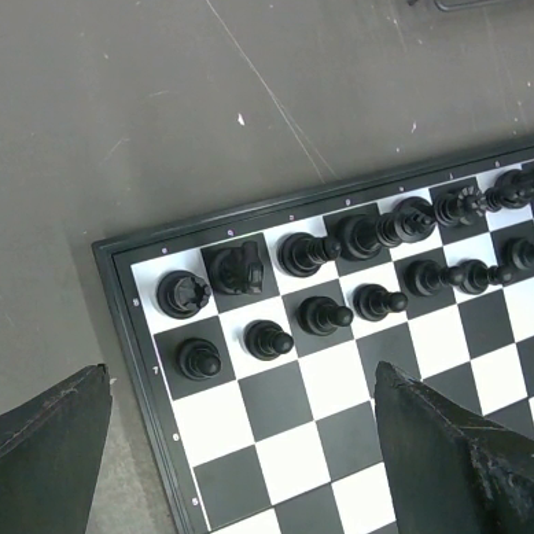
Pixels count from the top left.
Question: If the camera turned away from the pawn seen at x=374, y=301 by mistake, from which edge of the view would the pawn leave, left or right?
A. left
B. right
Answer: B

Question: If this photo were printed on thin paper, held up to a light and viewed from the back, on which side would the pawn be: left or right?
A. left
B. right
Answer: A

